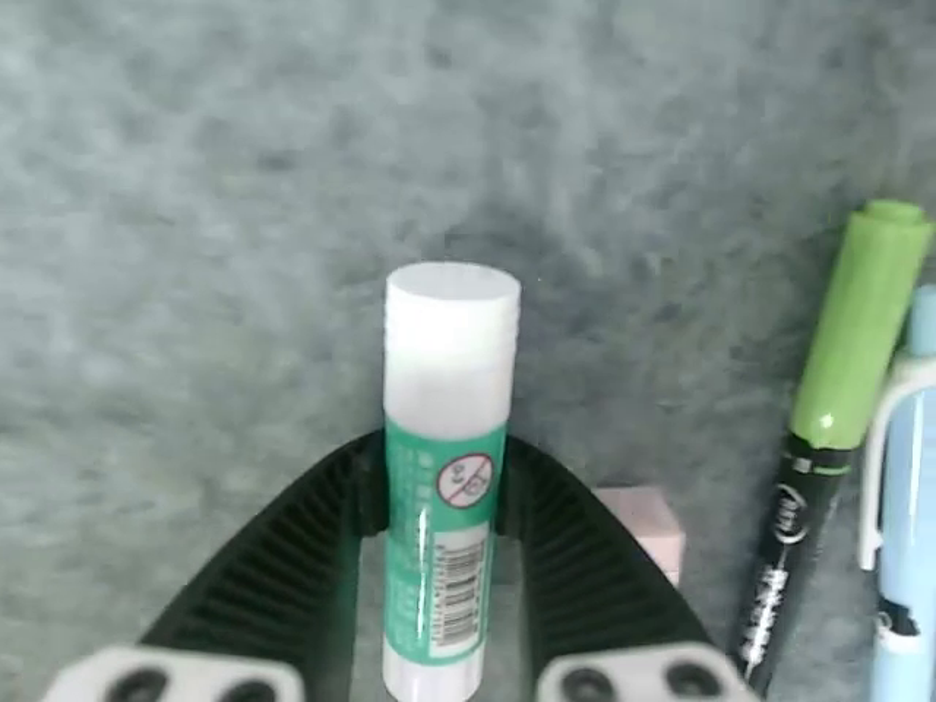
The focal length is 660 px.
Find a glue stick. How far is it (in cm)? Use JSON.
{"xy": [454, 313], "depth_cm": 9.6}
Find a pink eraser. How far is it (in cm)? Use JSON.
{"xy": [641, 508], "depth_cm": 13.0}
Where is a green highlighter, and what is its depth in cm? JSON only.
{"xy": [885, 244], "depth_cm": 10.6}
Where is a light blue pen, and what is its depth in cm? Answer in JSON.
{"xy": [901, 435], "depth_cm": 12.4}
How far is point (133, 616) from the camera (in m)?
0.139
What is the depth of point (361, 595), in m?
0.141
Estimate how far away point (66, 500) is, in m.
0.129
